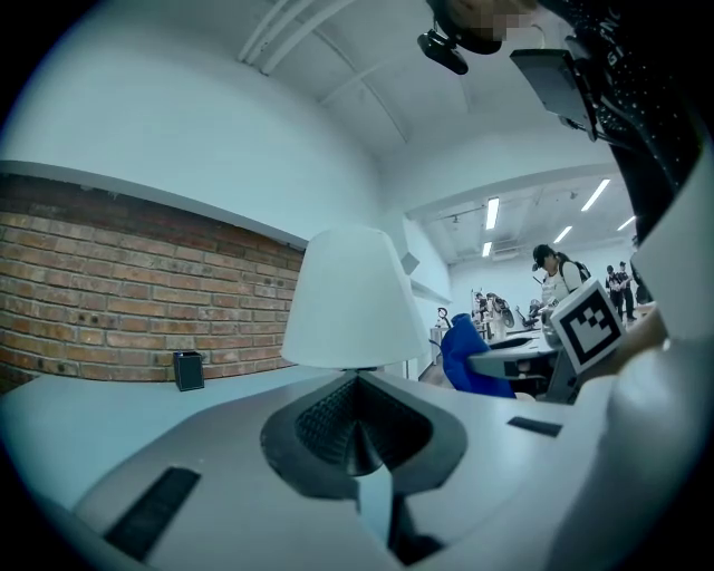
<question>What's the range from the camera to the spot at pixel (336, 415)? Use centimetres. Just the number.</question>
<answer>8.0</answer>
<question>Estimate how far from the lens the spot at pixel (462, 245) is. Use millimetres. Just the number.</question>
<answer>4374</answer>
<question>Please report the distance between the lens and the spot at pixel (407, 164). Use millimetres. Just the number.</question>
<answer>1782</answer>
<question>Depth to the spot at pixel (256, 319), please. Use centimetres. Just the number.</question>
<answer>72.5</answer>
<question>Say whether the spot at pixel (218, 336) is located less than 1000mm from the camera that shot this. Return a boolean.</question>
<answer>True</answer>
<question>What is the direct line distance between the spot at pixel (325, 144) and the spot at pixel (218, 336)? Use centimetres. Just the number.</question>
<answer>156.1</answer>
